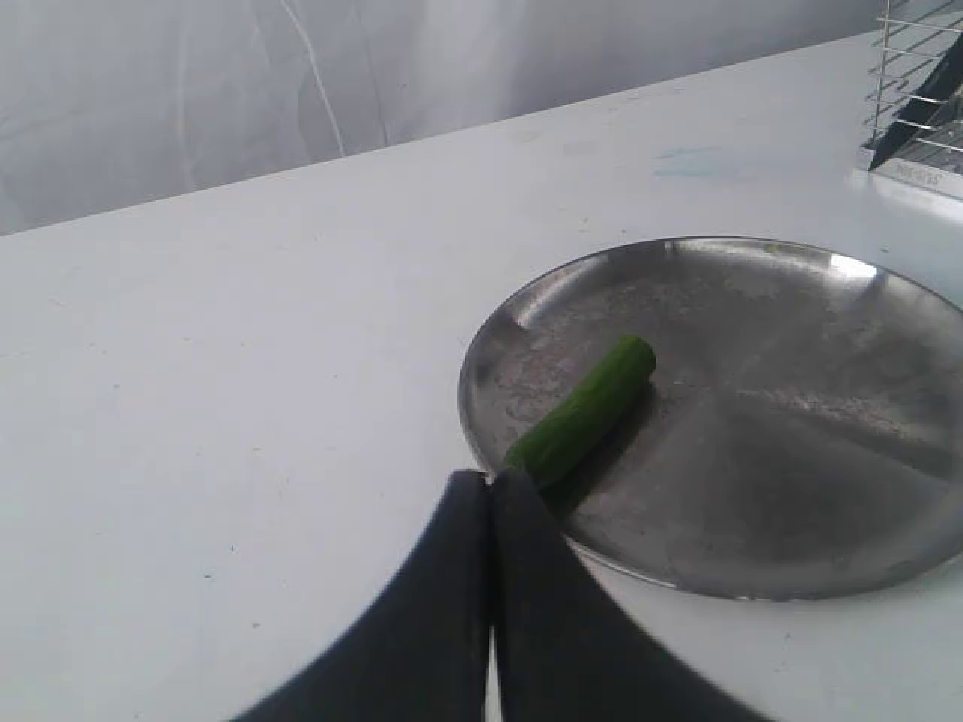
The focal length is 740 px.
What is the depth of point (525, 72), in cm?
79.1
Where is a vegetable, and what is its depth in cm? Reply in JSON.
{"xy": [587, 411], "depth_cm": 34.2}
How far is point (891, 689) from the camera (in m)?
0.247
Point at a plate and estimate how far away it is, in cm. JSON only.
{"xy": [783, 453], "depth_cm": 33.3}
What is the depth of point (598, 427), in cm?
34.0
